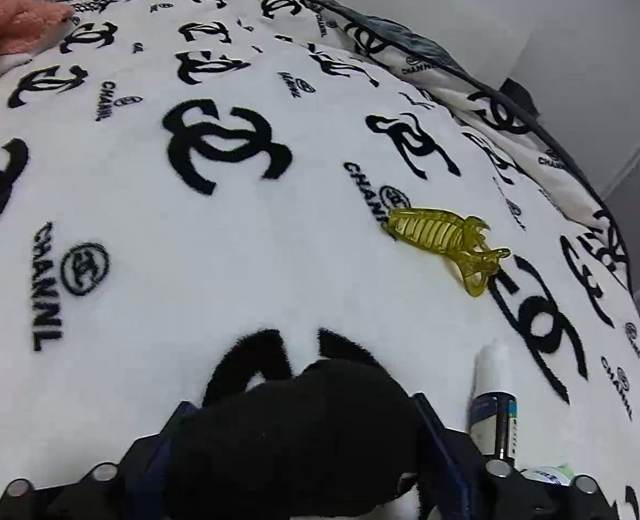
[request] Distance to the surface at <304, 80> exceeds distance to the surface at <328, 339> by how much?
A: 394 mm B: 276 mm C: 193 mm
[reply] C
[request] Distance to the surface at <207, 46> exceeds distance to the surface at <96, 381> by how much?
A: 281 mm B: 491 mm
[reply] A
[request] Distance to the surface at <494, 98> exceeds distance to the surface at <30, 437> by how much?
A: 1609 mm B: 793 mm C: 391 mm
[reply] C
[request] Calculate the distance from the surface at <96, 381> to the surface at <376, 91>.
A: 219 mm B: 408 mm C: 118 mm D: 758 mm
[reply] B
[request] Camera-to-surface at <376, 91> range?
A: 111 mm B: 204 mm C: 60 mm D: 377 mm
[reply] D
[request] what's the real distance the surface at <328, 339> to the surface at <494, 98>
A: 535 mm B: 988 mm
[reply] A
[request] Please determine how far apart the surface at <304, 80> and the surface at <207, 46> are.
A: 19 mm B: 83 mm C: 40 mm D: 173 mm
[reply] D
